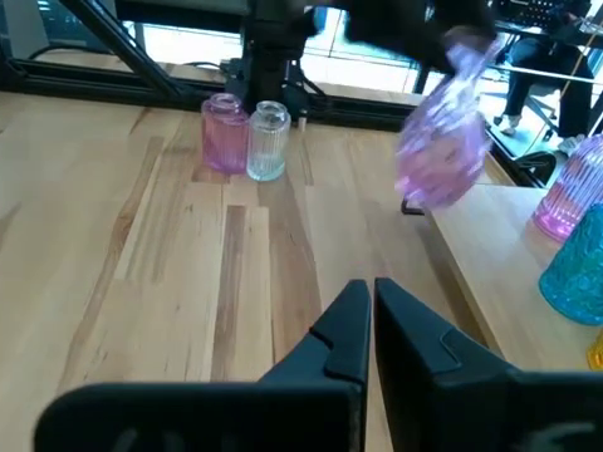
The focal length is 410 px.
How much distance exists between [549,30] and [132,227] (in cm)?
250.4

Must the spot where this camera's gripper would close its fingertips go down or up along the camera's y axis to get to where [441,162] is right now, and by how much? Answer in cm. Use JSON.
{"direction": "up", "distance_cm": 6.1}

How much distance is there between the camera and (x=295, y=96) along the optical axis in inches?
24.37

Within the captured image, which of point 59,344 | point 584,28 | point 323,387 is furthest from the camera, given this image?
point 584,28

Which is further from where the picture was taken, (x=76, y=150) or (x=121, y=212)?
(x=76, y=150)

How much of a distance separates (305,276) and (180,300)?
11.3cm

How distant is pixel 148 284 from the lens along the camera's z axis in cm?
35.4

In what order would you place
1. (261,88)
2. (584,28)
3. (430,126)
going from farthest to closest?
(584,28), (261,88), (430,126)

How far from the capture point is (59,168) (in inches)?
18.23

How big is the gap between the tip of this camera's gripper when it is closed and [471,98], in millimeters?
188

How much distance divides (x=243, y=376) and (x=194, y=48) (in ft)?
2.77

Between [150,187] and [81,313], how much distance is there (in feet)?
0.57

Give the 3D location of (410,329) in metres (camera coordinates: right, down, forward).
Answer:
(0.020, 0.019, 0.073)

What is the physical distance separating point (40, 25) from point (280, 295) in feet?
2.35

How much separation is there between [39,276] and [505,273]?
15.68 inches

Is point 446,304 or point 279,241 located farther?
point 279,241

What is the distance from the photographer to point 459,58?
23.5 centimetres

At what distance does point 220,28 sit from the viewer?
91.4 cm

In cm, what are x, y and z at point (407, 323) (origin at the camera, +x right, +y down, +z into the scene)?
(2.0, 1.8, 7.6)

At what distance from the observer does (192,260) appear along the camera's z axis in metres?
0.38

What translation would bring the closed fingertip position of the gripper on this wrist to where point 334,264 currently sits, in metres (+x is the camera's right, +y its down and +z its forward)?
(0.015, 0.019, 0.294)

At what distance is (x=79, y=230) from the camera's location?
15.53 inches

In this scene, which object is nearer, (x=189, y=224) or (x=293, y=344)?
(x=293, y=344)

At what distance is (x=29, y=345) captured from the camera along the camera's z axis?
298 millimetres

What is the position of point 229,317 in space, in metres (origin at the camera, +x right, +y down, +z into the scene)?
(-0.058, 0.074, 0.338)

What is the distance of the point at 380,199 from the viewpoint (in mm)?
503

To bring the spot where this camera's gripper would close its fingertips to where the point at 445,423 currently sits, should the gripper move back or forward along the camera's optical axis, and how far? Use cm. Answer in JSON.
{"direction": "back", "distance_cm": 5.5}
